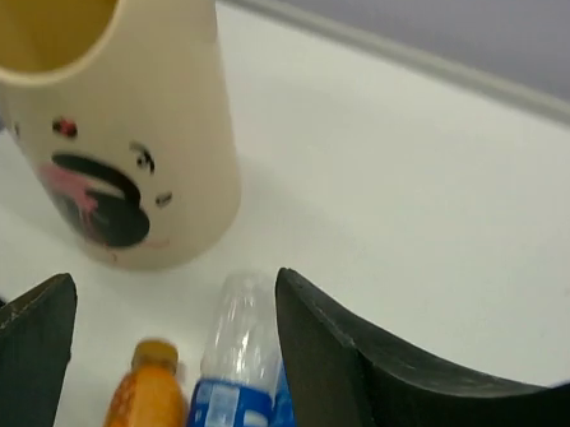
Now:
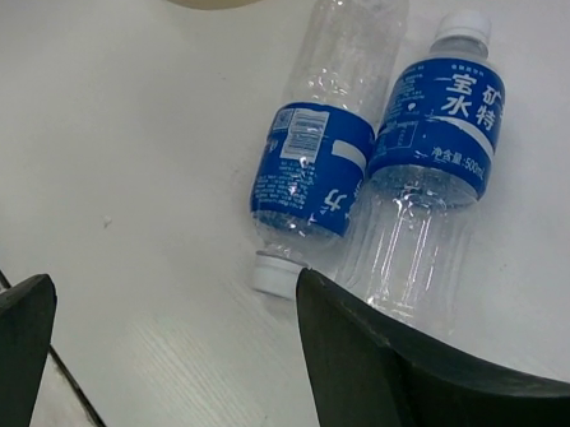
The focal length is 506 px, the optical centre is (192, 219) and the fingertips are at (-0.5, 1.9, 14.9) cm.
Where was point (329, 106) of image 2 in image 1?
[238, 384]
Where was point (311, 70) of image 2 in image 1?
[223, 349]
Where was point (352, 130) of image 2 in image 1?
[257, 401]
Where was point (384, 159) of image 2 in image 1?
out of view
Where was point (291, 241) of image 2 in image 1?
out of view
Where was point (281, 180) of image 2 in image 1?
out of view
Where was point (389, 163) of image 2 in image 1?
out of view
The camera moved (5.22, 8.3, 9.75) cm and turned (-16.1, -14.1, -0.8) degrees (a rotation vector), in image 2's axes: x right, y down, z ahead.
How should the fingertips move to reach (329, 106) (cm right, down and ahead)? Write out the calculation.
In image 1: (238, 384)
Lens distortion: small
Without the rotation = (238, 384) rotated by (16.1, 14.1, 0.8) degrees = (363, 242)
Disparity in y = 242 - 106 = 136 px
Pixels from centre = 242 - 219 = 23 px
Depth = (focal length * move down - pixels from centre * move ahead) / disparity = (506 * 8.3 - 23 * 9.75) / 136 = (4199.8 - 224.25) / 136 = 3975.55 / 136 = 29.2 cm
Right of the camera = (x - centre x) * depth / focal length = (329 - 192) * 29.2 / 506 = 7.9 cm
Down from the camera = (y - centre y) * depth / focal length = (106 - 219) * 29.2 / 506 = -6.5 cm
Offset = (right, down, depth) - fingertips = (7.9, -6.5, 29.2) - (-0.5, 1.9, 14.9) = (8.4, -8.4, 14.3) cm
Would closing now pinch that exact spot? no
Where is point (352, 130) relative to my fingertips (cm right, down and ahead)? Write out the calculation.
In image 1: (257, 401)
Lens distortion: small
Without the rotation = (257, 401) rotated by (16.1, 14.1, 0.8) degrees = (381, 259)
Disparity in y = 259 - 130 = 129 px
Pixels from centre = 259 - 219 = 40 px
Depth = (focal length * move down - pixels from centre * move ahead) / disparity = (506 * 8.3 - 40 * 9.75) / 129 = (4199.8 - 390) / 129 = 3809.8 / 129 = 29.5 cm
Right of the camera = (x - centre x) * depth / focal length = (352 - 192) * 29.5 / 506 = 9.3 cm
Down from the camera = (y - centre y) * depth / focal length = (130 - 219) * 29.5 / 506 = -5.2 cm
Offset = (right, down, depth) - fingertips = (9.3, -5.2, 29.5) - (-0.5, 1.9, 14.9) = (9.8, -7.1, 14.6) cm
Would closing now pinch that exact spot? no
